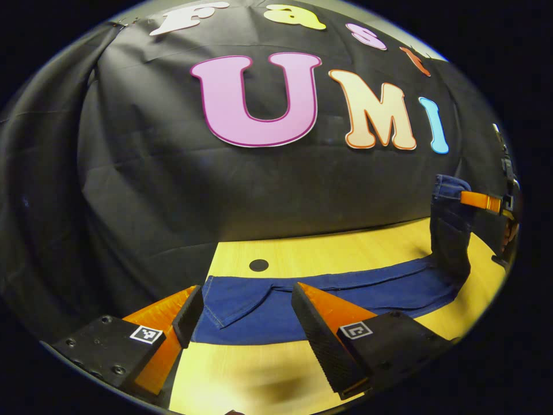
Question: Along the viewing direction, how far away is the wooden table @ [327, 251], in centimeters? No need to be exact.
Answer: roughly 54 cm

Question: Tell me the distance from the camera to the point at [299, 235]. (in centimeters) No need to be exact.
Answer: roughly 60 cm

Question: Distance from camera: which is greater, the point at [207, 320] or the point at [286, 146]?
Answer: the point at [286, 146]

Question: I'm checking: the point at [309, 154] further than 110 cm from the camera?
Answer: nope

